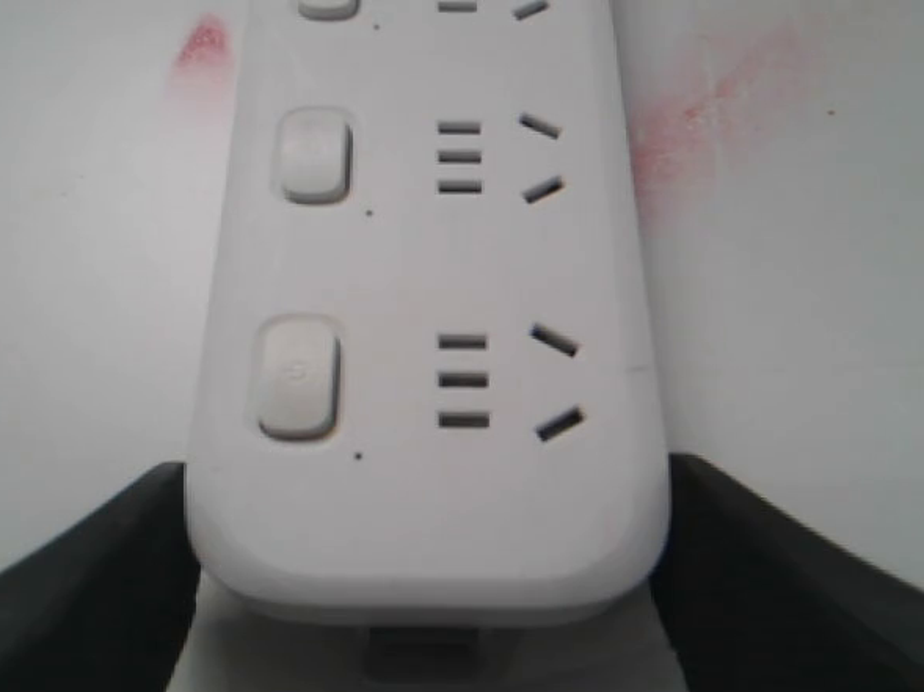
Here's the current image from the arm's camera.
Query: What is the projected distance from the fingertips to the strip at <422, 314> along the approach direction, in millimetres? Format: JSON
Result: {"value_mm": 5}
